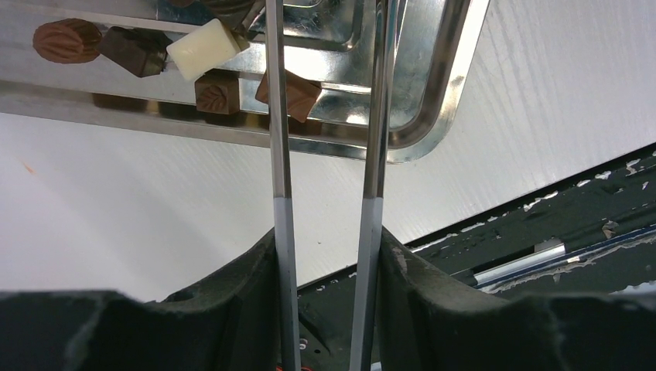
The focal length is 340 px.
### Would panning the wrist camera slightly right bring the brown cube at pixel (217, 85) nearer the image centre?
no

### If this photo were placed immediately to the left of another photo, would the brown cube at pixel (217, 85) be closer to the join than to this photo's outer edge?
no

